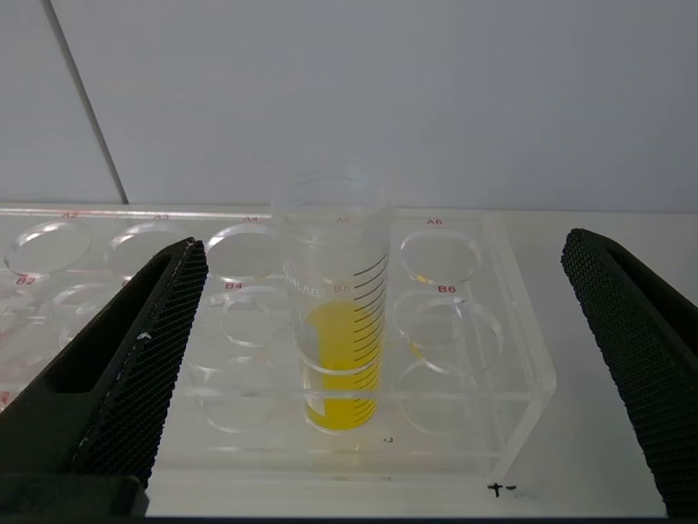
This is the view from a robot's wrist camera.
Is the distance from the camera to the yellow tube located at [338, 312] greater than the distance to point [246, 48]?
no
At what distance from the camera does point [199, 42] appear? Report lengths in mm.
241 mm
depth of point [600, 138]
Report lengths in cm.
27.9 cm
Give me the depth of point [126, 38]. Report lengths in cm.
24.0 cm
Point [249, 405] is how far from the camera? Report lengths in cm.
20.4 cm
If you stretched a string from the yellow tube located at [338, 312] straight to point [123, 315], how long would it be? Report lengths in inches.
2.1 in
